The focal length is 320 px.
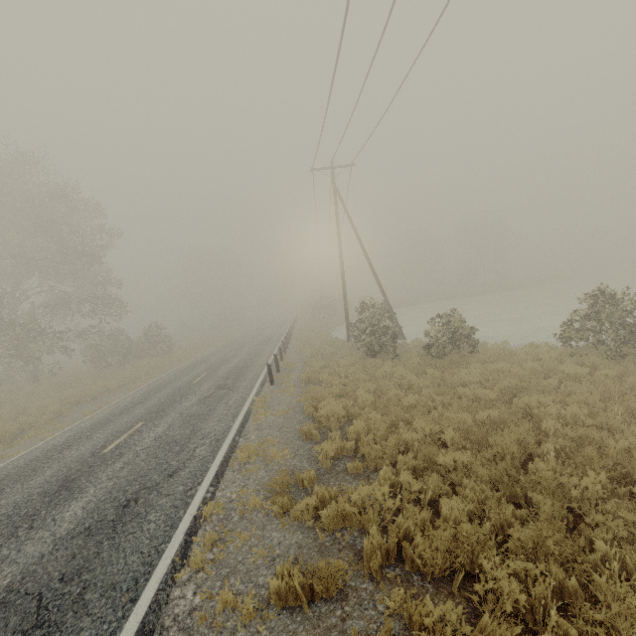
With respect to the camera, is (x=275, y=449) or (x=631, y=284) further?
(x=631, y=284)

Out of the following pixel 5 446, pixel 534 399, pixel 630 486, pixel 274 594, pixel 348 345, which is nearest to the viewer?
pixel 274 594

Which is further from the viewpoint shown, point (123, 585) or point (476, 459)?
point (476, 459)

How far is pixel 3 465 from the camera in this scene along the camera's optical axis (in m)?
9.67

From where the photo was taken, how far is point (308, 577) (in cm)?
396

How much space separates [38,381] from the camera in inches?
1009

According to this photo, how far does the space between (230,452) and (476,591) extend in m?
6.04

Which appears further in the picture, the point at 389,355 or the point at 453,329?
the point at 389,355

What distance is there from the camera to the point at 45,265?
890 inches

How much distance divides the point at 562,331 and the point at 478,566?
1038cm

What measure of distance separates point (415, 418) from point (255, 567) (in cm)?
462

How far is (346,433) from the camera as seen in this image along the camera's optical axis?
8.50 m

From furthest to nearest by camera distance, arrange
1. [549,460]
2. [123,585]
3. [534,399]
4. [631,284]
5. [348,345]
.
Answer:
[631,284], [348,345], [534,399], [549,460], [123,585]

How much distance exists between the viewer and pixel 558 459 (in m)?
6.01

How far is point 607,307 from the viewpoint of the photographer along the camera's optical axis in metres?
11.0

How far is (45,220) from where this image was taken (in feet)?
78.9

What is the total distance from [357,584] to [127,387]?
1945cm

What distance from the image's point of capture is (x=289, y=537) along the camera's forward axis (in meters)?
5.10

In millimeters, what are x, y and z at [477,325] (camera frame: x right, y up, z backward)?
(12006, -561, -23938)

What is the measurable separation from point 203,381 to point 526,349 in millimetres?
14829

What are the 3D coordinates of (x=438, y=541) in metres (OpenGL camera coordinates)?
(1.53, -2.83, -4.03)

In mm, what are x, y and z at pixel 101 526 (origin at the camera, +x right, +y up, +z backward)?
(-3921, -3777, -5770)
